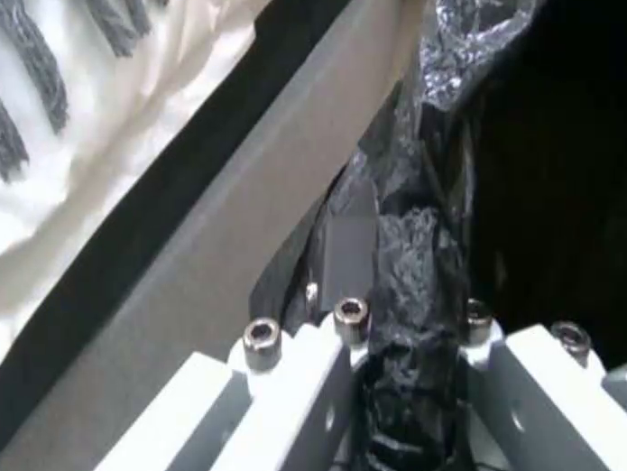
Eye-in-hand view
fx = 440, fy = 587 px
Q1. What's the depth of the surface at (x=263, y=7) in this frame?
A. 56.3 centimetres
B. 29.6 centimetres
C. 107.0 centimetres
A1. A

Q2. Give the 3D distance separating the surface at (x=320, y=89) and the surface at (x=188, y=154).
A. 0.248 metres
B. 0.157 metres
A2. A

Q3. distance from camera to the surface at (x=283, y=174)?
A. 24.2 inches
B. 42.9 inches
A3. A

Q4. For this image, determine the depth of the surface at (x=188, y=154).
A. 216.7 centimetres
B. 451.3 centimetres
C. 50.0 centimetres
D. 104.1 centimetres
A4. C

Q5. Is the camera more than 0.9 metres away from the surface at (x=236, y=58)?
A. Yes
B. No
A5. B

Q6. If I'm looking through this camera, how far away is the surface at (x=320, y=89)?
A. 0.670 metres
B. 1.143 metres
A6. A

